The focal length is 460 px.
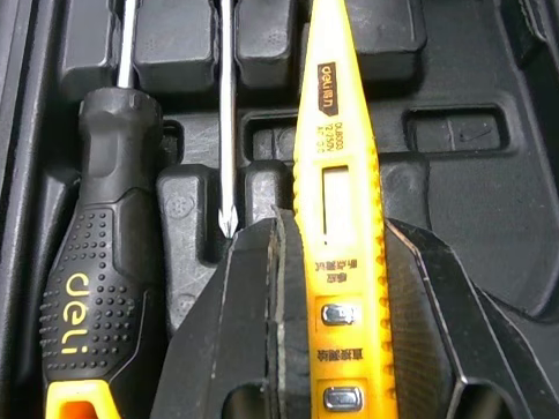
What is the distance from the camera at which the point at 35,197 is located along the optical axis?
10.9 cm

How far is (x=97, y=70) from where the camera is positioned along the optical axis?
12.0 cm

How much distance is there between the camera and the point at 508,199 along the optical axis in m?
0.109

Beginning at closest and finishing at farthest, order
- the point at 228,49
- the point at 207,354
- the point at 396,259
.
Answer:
the point at 207,354 → the point at 396,259 → the point at 228,49

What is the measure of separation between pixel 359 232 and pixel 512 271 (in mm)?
42

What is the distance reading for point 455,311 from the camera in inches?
2.50

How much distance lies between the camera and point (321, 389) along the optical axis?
0.081 m

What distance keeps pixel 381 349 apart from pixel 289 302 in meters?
0.025

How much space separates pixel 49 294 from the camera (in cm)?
9.7

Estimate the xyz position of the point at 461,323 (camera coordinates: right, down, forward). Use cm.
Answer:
(2.5, 1.6, 6.2)

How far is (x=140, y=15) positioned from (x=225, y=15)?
0.022 metres

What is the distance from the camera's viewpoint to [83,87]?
12.3 cm

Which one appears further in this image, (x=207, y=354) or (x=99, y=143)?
(x=99, y=143)

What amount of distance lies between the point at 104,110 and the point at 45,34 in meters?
0.032

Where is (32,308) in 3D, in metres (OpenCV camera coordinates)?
(-0.054, 0.022, 0.101)

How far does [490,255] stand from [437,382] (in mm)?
54

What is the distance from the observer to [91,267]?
97mm

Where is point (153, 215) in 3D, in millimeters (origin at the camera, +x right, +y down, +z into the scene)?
(-29, 1, 107)

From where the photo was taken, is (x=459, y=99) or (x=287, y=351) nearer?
(x=287, y=351)

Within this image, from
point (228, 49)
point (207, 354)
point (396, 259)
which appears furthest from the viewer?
point (228, 49)

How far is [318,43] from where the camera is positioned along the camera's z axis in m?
0.108
